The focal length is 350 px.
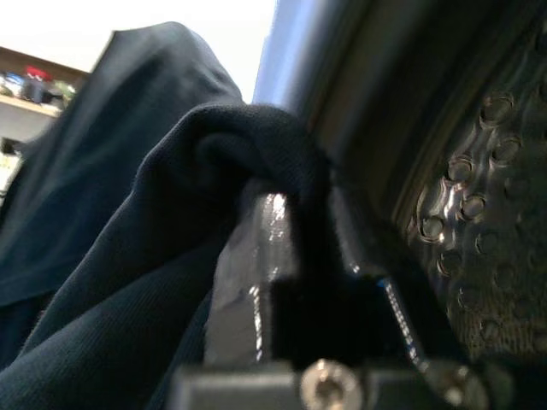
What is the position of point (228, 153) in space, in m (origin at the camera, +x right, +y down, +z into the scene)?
(-0.010, -0.011, 0.082)

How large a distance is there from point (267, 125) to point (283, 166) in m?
0.010

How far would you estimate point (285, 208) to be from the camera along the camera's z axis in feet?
0.208

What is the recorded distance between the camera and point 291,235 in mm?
61

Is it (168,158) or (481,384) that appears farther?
(168,158)

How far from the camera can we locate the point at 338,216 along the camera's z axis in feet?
0.205

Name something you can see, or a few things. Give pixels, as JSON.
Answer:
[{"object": "drum", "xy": [479, 206]}]

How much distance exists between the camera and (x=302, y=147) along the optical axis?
7.0 cm

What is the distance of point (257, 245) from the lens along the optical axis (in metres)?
0.060

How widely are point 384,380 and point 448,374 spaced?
0.011m

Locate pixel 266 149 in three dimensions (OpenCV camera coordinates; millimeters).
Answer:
(-1, -11, 72)

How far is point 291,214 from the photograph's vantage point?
2.49 inches

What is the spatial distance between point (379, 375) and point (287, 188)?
1.51 inches

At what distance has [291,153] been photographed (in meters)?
0.070

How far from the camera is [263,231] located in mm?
61
